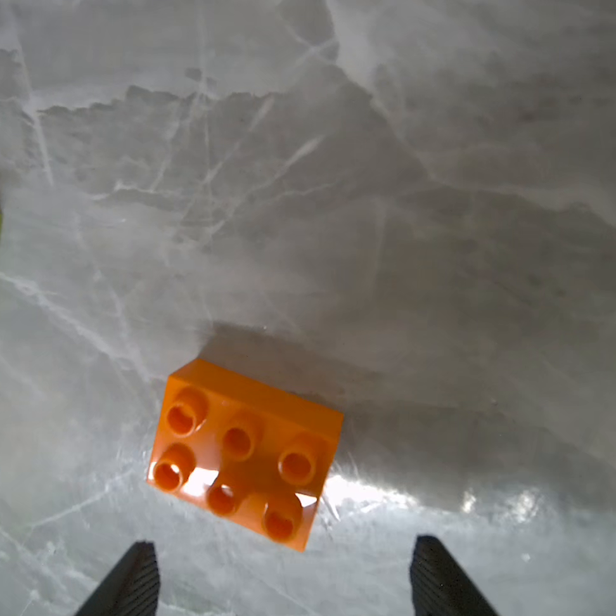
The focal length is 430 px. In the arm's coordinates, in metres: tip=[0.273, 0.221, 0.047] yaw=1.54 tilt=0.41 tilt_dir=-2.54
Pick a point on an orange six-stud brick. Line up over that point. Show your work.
Orange six-stud brick: at (247, 452)
Spot straight below the gripper: (289, 525)
Offset right in the image: about -0.011 m
Offset up in the image: about 0.018 m
Image right, in the arm's axes = (cos(yaw), sin(yaw)) = (cos(1.54), sin(1.54)) = (0.031, 1.000)
Image up, in the arm's axes = (-sin(yaw), cos(yaw)) = (-1.000, 0.031)
Move = offset right * image right + offset up * image up = -0.011 * (0.031, 1.000) + 0.018 * (-1.000, 0.031) = (-0.018, -0.010) m
Target = tip + move = (0.273, 0.221) + (-0.018, -0.010) = (0.255, 0.211) m
Distance to move = sqrt((-0.018)^2 + (-0.010)^2) = 0.021 m
Lined up before moving (within 0.02 m)? 0.021 >= 0.02, so no
